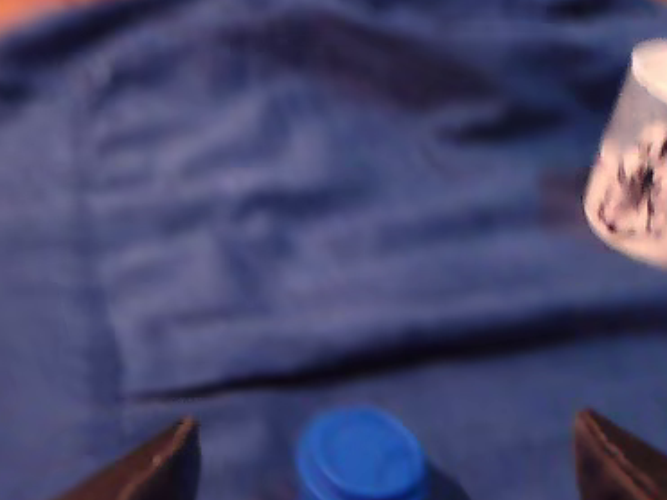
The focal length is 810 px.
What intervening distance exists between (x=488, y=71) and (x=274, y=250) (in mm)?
168

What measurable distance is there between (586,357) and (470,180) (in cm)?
12.2

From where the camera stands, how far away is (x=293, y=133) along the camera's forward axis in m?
0.404

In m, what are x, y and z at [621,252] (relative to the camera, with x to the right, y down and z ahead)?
(0.137, 0.001, 0.385)

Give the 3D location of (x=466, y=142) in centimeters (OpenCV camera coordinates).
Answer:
(7.1, -5.7, 43.2)

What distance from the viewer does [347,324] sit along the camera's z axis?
0.953ft

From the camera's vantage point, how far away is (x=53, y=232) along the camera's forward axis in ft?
1.024

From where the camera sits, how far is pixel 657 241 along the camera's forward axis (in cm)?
37.9

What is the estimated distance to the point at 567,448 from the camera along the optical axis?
0.921ft

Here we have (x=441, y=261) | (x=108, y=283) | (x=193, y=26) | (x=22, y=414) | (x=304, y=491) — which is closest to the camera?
(x=304, y=491)

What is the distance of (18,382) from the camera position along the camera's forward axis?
25.5 cm

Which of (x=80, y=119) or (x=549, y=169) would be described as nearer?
(x=80, y=119)

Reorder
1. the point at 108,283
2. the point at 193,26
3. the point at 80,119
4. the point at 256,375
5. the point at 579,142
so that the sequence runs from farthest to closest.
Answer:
the point at 579,142 → the point at 193,26 → the point at 80,119 → the point at 108,283 → the point at 256,375

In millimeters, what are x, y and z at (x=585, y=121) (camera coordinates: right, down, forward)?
(145, -74, 466)

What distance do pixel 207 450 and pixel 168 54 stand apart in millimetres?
234

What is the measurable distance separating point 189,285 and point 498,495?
0.133 meters

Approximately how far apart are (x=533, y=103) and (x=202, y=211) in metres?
0.204

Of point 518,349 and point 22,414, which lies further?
point 518,349

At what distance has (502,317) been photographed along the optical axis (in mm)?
308

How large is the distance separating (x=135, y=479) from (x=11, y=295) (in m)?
0.197

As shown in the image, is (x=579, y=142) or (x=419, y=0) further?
(x=419, y=0)

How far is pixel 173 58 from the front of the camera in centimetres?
41.5

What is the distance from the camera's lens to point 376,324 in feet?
0.958
